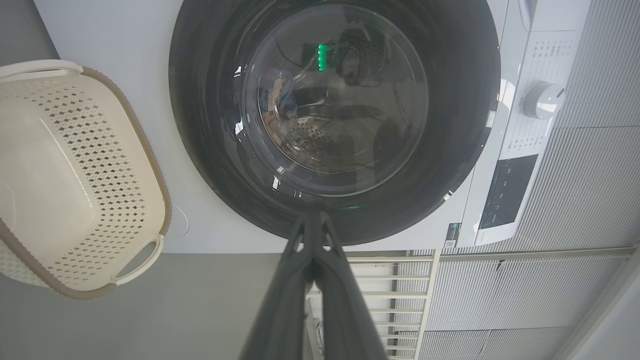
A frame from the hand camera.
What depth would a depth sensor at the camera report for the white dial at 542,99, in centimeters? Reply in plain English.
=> 34.1 cm from the camera.
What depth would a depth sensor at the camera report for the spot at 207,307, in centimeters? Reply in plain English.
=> 75.7 cm from the camera.
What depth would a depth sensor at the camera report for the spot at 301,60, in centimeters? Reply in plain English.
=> 37.2 cm from the camera.
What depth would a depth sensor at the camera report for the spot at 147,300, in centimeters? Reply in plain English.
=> 52.8 cm from the camera.
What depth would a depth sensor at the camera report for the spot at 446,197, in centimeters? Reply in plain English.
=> 38.9 cm from the camera.
